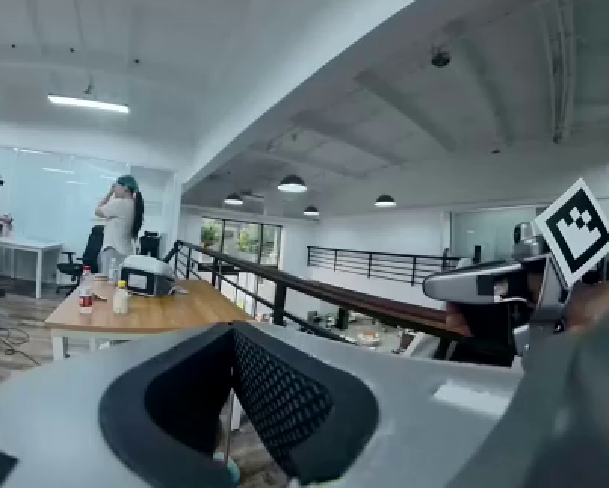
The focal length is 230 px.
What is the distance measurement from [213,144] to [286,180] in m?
1.619

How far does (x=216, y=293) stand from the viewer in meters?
1.552

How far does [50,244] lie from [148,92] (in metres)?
3.101

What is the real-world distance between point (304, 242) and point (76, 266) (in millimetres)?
7476

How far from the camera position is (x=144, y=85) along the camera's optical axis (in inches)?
99.43

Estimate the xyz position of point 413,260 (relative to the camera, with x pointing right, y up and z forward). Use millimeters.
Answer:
(2950, -488, 6370)

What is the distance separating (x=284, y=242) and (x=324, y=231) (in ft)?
4.837

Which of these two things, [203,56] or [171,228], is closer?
[203,56]

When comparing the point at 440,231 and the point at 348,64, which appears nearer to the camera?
the point at 348,64

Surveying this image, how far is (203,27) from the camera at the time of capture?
189.1 centimetres

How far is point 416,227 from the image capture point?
20.672ft

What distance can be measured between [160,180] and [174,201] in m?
0.602

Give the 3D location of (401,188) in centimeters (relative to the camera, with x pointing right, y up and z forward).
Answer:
(267.7, 143.6, 624.5)

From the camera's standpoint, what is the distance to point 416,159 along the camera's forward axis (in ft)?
19.161

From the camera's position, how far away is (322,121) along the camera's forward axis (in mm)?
4311

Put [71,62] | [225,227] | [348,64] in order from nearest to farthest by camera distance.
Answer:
[348,64], [71,62], [225,227]

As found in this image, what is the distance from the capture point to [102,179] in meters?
2.842

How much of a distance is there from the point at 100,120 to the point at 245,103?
10.819 ft

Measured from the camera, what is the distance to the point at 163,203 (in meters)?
3.976

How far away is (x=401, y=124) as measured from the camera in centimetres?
436.3

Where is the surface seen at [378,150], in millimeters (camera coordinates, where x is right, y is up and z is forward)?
(1913, 2227, 5500)

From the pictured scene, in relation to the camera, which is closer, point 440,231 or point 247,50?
point 247,50

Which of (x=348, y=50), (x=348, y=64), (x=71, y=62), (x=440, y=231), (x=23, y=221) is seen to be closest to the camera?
(x=348, y=50)
